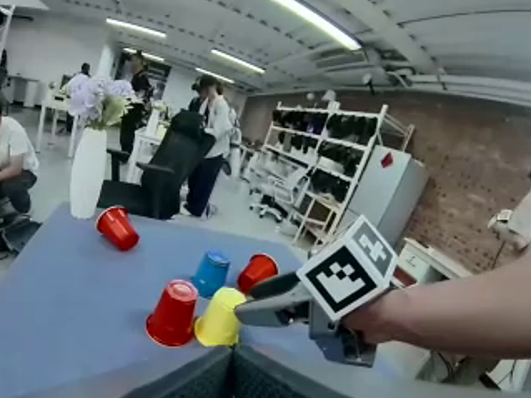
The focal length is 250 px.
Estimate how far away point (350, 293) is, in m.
0.224
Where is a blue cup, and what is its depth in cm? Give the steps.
Pixel: (210, 277)
Opposite edges: (201, 295), (222, 253)
Size in the image = √((222 - 201)² + (295 - 253)²) = 47 px
True size ≈ 8.9 cm
Depth = focal length × true size / size in the image = 250 × 8.9 / 47 = 47.3 cm
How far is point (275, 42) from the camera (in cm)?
395.6
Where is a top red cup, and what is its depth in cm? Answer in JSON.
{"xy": [262, 265], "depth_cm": 53.3}
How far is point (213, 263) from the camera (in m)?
0.448
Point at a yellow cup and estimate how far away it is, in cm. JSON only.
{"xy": [218, 328], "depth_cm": 35.3}
